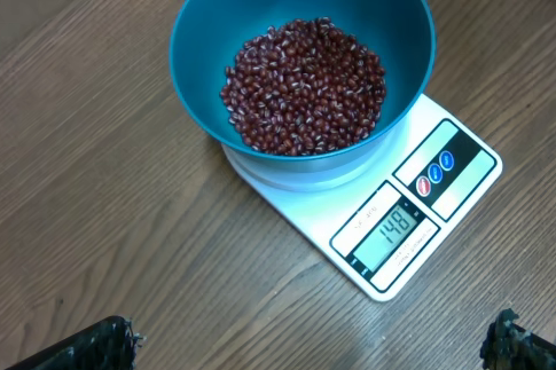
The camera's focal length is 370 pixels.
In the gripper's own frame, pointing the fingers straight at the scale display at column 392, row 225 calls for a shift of 59 mm right and 63 mm down.
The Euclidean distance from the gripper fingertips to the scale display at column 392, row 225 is 195 mm.
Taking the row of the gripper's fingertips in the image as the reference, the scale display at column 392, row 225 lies above it.
